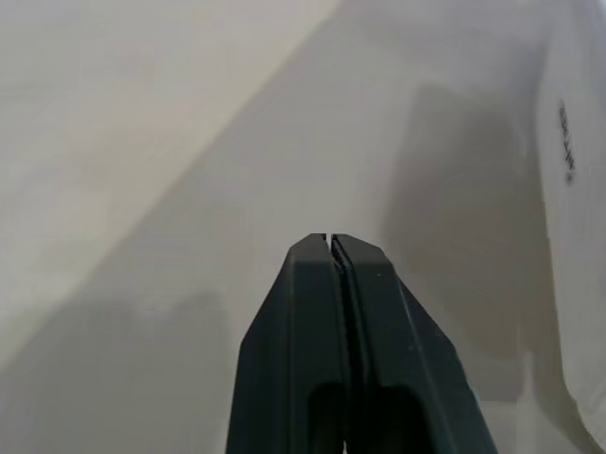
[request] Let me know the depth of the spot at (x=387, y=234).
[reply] 8.6 in.
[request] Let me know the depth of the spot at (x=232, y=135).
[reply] 10.6 in.
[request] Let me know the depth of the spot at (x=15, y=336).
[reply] 7.0 in.
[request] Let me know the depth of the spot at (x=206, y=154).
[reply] 10.1 in.
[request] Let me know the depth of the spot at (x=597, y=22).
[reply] 6.3 in.
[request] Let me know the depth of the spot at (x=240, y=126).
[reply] 10.8 in.
